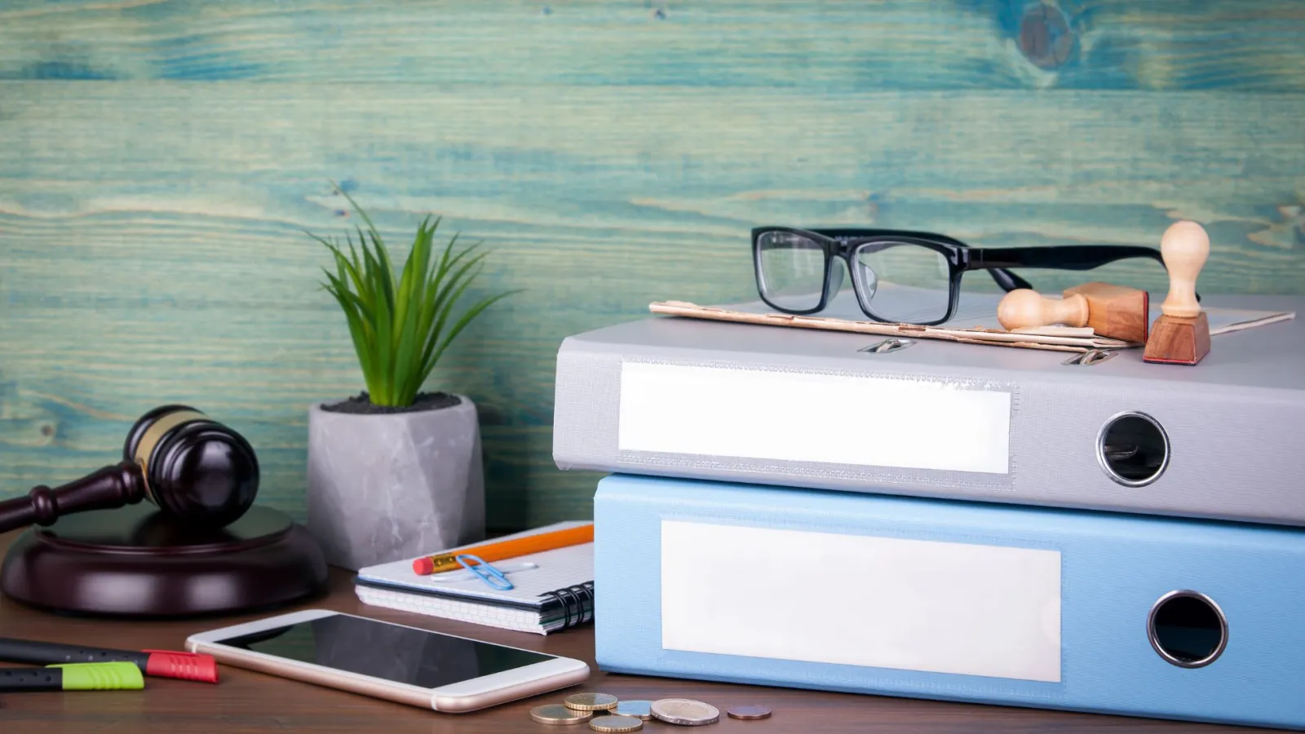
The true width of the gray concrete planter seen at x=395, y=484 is 78 mm.
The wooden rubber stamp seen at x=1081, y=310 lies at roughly 742 mm from the camera.
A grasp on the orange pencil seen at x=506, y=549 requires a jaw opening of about 7 mm.
